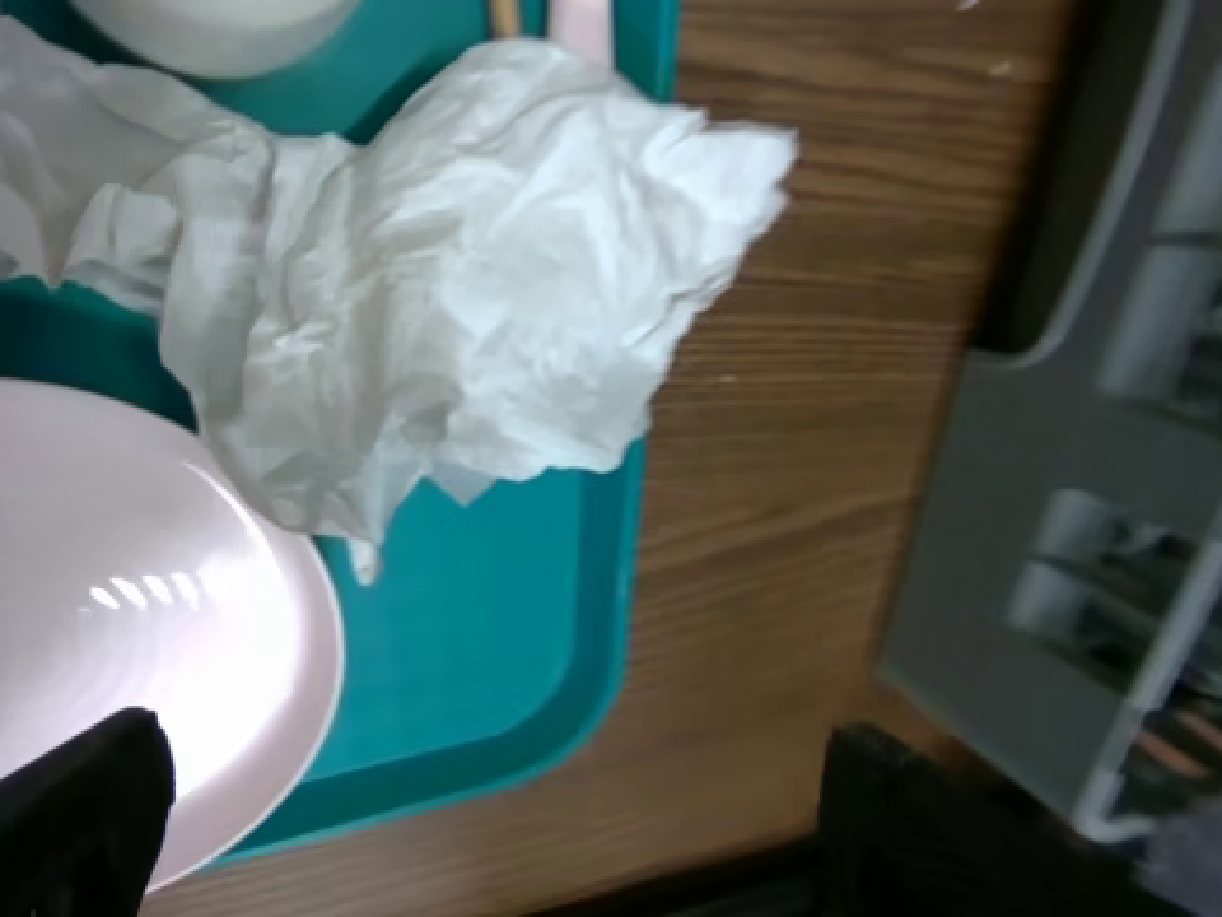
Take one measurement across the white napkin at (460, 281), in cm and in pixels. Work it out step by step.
Actual size: about 15.6 cm
Edges: (111, 66), (650, 399)
Size in pixels = sqrt((650 - 111)^2 + (399 - 66)^2) = 634 px
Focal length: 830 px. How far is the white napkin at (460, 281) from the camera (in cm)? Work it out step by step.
Distance from the camera = focal length * actual size / size in pixels = 830 * 15.6 / 634 = 20.4 cm
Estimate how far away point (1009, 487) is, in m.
0.310
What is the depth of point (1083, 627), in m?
0.292
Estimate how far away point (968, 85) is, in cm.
27.3
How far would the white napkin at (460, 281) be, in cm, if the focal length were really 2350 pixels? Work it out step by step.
Distance from the camera = focal length * actual size / size in pixels = 2350 * 15.6 / 634 = 57.8 cm
